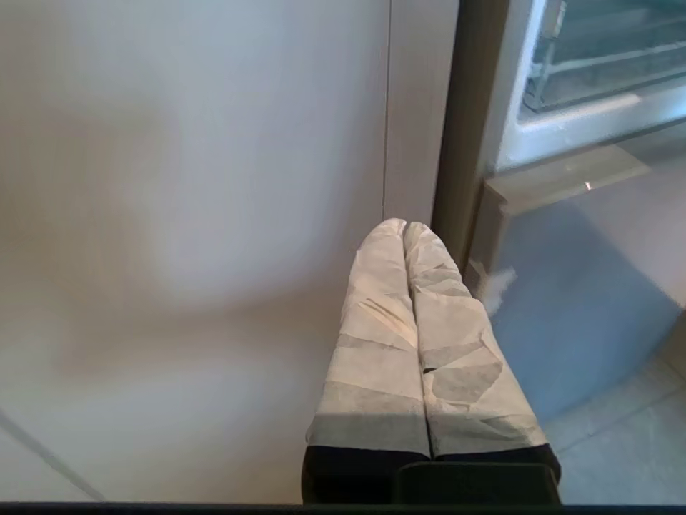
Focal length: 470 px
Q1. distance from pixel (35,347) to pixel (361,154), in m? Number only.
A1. 0.359

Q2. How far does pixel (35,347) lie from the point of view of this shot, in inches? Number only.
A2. 17.6

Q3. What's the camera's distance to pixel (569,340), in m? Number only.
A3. 0.808

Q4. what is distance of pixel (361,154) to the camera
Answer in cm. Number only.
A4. 46.2

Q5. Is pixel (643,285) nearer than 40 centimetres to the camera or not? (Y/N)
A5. N

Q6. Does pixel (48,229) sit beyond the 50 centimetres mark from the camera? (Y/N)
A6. N

